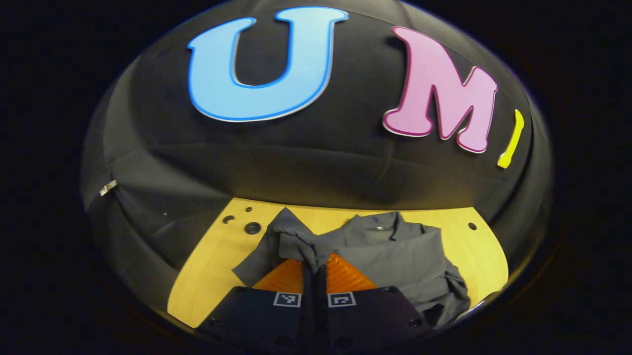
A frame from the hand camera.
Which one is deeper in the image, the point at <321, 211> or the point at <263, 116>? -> point at <321, 211>
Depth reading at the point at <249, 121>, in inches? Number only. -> 10.5
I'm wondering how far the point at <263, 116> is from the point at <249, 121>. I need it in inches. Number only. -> 1.2
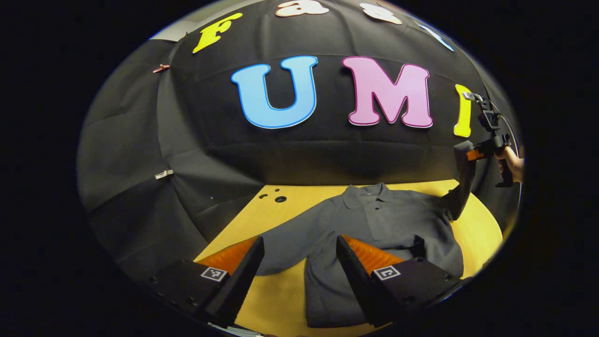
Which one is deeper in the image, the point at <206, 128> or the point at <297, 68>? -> point at <206, 128>
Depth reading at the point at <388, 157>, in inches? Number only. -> 21.1
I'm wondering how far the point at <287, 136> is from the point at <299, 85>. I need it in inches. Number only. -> 8.9
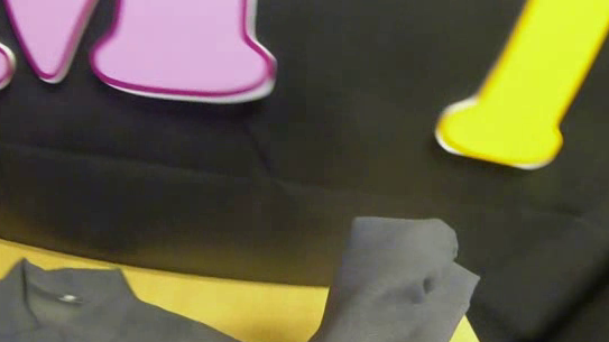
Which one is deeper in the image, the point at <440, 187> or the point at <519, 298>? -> point at <519, 298>
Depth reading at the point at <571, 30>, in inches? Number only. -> 13.4
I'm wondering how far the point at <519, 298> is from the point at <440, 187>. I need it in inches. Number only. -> 16.7
